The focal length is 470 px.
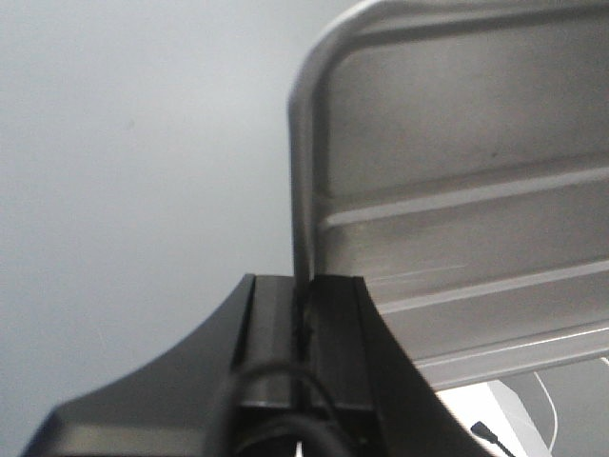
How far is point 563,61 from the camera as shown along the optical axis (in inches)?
5.07

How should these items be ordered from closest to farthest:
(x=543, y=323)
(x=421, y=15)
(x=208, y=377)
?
(x=208, y=377), (x=421, y=15), (x=543, y=323)

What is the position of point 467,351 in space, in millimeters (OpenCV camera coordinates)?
(69, 57, 188)

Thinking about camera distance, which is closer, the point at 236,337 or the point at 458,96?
the point at 236,337

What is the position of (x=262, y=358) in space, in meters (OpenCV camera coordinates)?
(-0.006, 0.028, 0.088)

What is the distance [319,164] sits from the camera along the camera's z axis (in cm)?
12.7

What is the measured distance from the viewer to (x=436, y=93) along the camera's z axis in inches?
4.88

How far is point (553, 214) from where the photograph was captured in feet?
0.521

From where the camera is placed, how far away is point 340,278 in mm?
115

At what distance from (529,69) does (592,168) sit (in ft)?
0.153

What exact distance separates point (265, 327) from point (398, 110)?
2.60 inches

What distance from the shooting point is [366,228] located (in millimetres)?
143

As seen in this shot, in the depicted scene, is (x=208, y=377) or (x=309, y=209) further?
(x=309, y=209)

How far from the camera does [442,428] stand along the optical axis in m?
0.066

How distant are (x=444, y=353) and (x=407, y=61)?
11.9cm

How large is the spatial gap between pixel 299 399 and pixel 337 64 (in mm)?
75

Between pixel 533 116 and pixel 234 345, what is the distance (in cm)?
10.8

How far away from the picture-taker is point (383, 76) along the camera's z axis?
0.384ft

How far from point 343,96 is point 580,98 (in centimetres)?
7.2

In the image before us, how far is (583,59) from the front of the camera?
0.427 feet

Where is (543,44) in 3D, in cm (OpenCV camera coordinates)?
(6.5, -4.2, 12.4)

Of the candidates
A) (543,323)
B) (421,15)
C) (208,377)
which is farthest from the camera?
(543,323)
